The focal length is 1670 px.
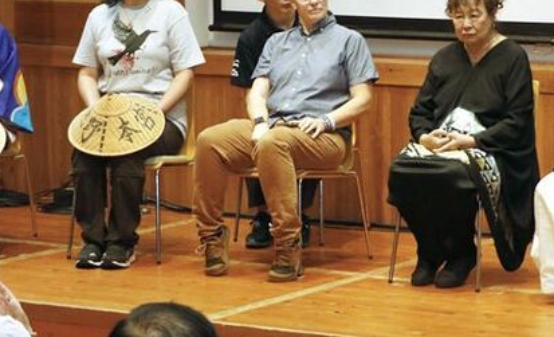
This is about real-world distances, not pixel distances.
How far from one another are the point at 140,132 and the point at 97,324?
3.24 ft

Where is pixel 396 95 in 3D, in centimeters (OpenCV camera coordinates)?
(53, -32, 742)

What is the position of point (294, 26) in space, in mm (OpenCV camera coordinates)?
(73, -586, 6898)

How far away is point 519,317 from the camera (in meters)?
5.76

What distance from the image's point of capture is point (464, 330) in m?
5.57

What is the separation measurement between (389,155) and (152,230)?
1.14 meters

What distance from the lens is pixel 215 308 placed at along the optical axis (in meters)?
6.00

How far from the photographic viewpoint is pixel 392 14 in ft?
25.0

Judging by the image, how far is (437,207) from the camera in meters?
6.21

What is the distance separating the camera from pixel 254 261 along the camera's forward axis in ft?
22.7

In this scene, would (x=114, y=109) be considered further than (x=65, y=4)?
No

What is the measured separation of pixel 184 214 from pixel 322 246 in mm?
1105

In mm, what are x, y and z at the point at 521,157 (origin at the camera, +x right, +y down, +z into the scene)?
(925, -41, 6282)

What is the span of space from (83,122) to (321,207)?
1.06 meters

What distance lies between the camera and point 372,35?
763cm

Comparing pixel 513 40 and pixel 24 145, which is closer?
pixel 513 40

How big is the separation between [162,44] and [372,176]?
1.21 metres

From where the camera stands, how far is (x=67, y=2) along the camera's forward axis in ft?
27.6

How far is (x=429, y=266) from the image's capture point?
635 cm

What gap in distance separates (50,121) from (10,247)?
4.30ft

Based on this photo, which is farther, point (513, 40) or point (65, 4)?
point (65, 4)
